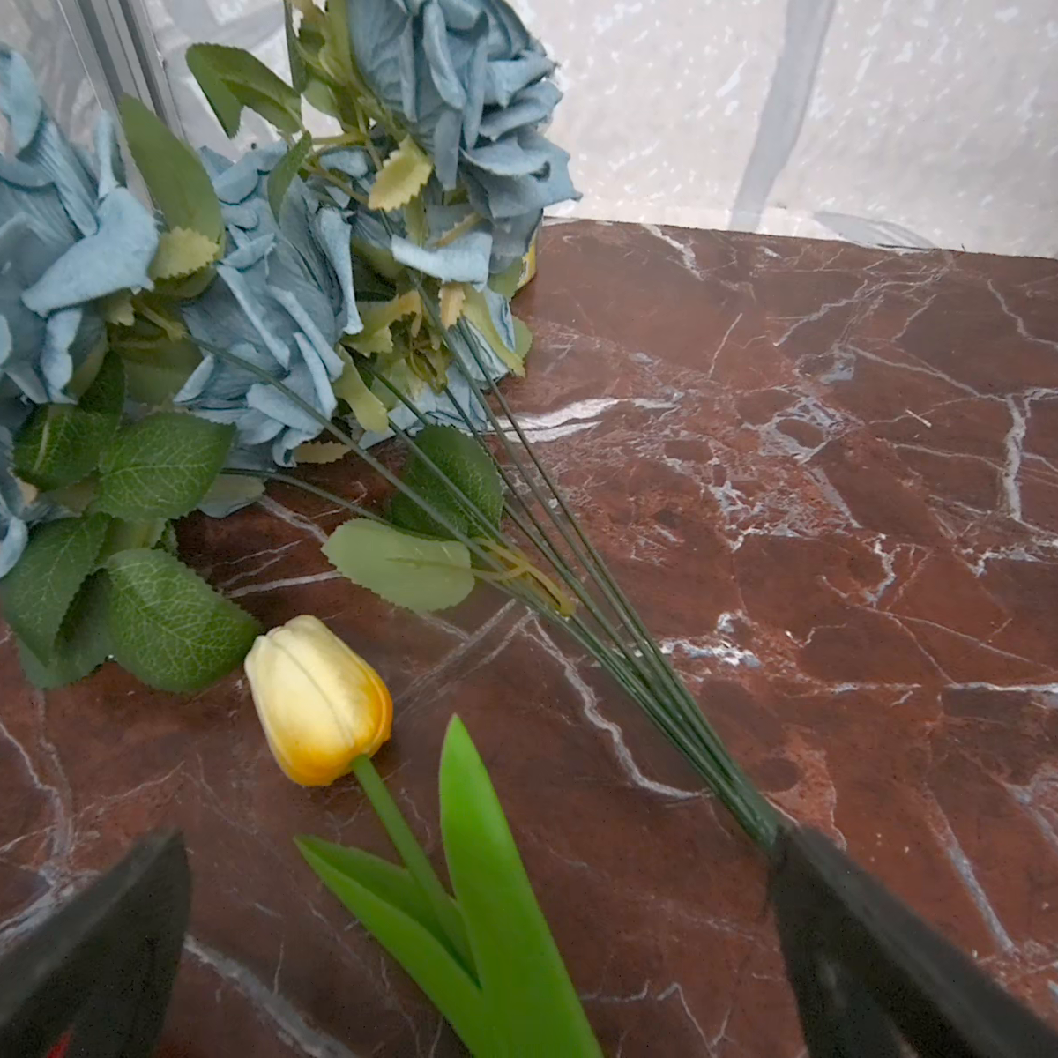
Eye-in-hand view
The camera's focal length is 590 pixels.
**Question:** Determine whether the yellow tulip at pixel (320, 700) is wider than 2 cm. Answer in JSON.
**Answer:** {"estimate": true}

